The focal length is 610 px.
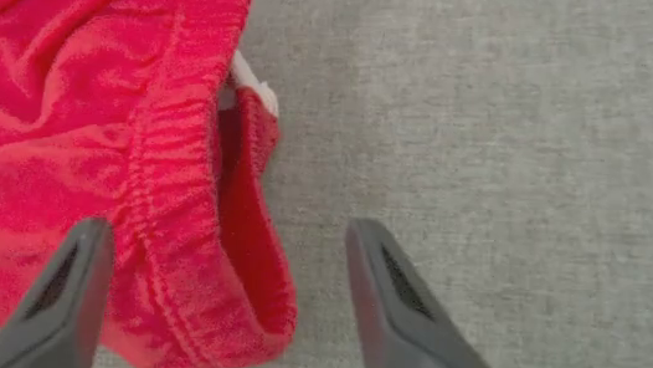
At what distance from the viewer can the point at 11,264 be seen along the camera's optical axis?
144 millimetres

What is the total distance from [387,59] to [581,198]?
60 millimetres

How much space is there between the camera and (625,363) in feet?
0.458

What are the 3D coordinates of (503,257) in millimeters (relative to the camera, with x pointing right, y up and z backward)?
(40, -17, -150)

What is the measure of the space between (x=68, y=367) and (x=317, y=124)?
0.103m

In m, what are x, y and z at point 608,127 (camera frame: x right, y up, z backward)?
(0.068, 0.014, -0.159)

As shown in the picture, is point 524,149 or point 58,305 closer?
point 58,305

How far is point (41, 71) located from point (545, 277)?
136 mm

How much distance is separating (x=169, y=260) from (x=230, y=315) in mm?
17

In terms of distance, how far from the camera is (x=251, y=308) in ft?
0.413

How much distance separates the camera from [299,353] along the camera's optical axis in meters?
0.147

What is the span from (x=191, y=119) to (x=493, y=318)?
0.264 ft

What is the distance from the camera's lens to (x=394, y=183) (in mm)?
160

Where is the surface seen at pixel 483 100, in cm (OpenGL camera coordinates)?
(4.0, 2.2, -16.6)

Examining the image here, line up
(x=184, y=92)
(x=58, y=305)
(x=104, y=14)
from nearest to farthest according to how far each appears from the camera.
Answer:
(x=58, y=305) → (x=184, y=92) → (x=104, y=14)

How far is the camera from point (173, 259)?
0.388ft

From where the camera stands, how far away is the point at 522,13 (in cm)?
17.5

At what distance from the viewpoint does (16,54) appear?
0.159 metres

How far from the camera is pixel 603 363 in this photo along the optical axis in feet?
0.459

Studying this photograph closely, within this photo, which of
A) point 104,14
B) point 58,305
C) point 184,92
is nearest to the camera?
point 58,305

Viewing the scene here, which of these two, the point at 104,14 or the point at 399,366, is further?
the point at 104,14
